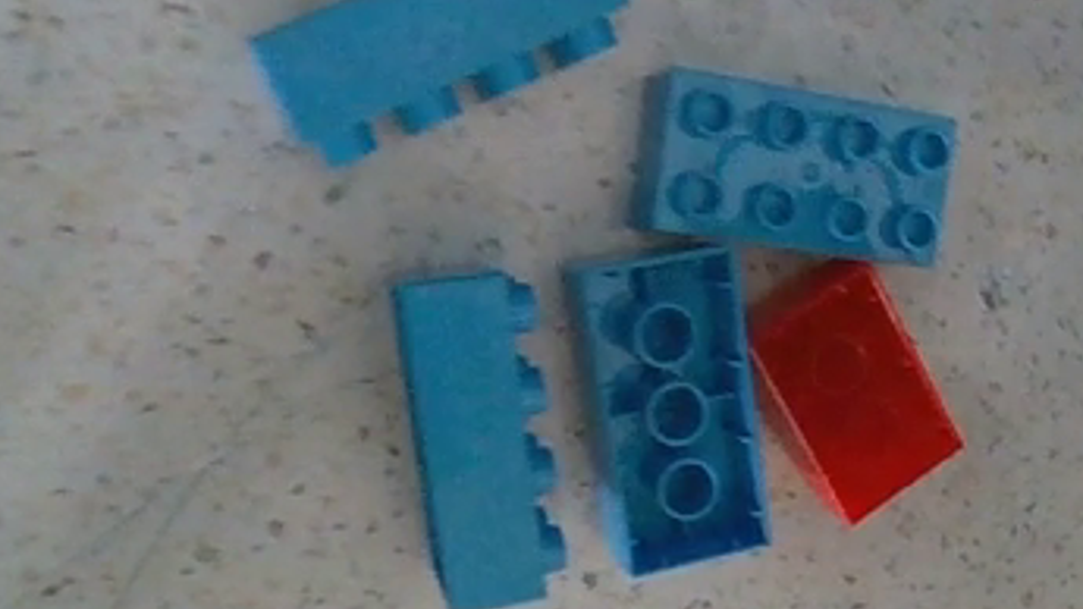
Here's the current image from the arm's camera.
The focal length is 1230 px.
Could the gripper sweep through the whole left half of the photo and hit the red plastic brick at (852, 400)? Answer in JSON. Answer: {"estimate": "no"}
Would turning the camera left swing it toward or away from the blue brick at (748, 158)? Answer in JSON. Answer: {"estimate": "away from"}
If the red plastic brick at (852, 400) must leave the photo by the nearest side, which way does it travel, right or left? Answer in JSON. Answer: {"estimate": "right"}
